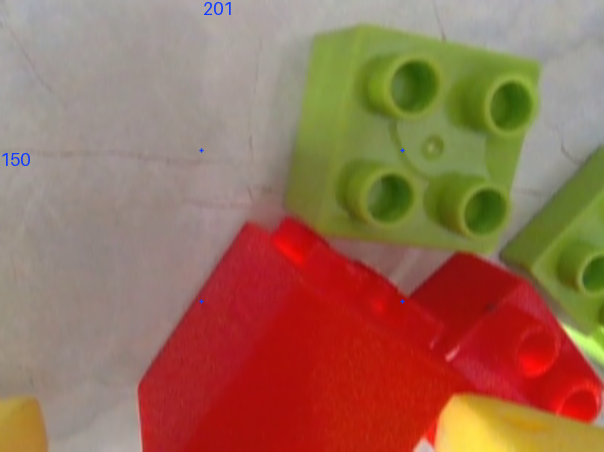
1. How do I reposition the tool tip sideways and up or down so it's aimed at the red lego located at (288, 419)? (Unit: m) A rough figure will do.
right by 0.01 m, up by 0.01 m
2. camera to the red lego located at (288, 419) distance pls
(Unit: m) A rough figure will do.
0.08 m
